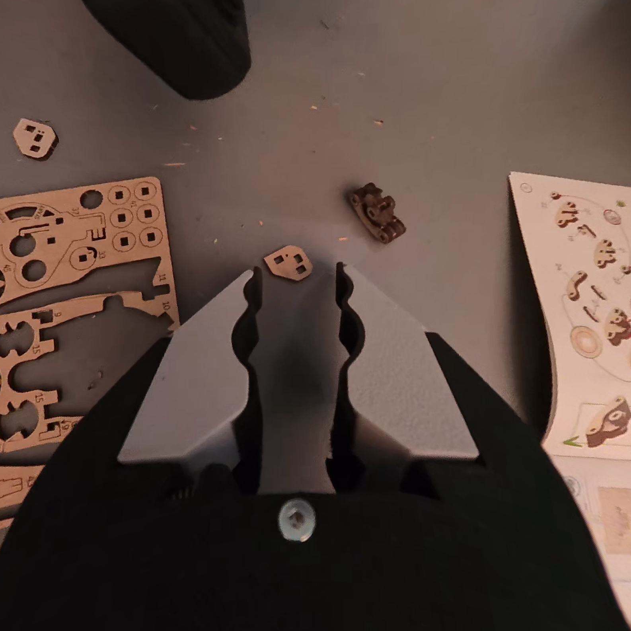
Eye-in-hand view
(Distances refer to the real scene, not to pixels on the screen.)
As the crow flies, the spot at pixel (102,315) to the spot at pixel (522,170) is 9.3 inches.
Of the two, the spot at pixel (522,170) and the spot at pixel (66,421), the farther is the spot at pixel (522,170).
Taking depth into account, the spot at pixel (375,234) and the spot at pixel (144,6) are 4.8 inches apart.
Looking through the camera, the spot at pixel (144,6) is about 2.5 inches away.
